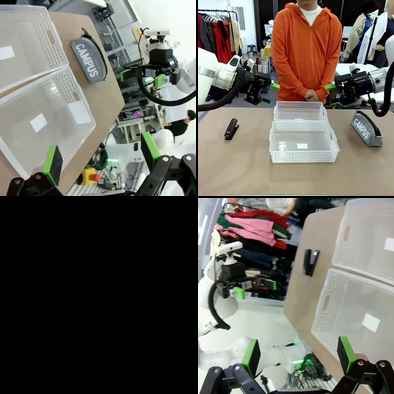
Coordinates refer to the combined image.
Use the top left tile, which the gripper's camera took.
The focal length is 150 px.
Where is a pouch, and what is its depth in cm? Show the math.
Pixel: (89, 60)
Edges: (80, 37), (102, 81)
Size in pixels = sqrt((102 - 80)**2 + (81 - 37)**2) = 49 px
True size ~ 20.8 cm
Distance = focal length * true size / size in pixels = 150 * 20.8 / 49 = 63.7 cm
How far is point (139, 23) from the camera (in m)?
3.209
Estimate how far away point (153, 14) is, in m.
2.966
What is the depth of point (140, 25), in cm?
321.4
